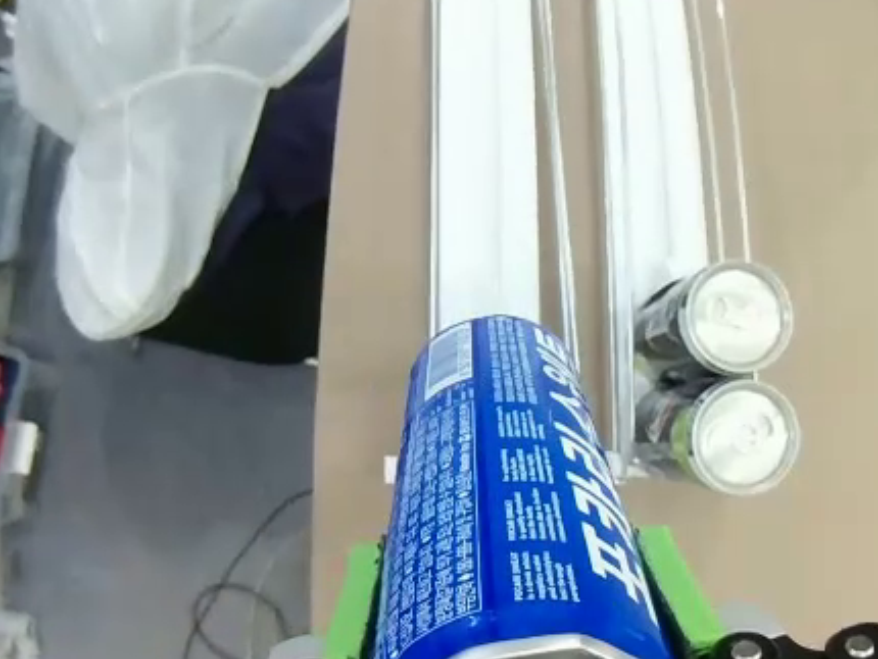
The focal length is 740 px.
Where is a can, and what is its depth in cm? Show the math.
Position in the image: (723, 317)
Edges: (713, 266), (713, 370)
Apparent size = 370 − 266 = 104 px
Real size ≈ 5.0 cm
Distance = focal length × real size ÷ apparent size = 740 × 5.0 ÷ 104 = 35.6 cm
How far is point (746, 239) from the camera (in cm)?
49.1
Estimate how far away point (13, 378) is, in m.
1.24
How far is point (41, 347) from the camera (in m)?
1.38
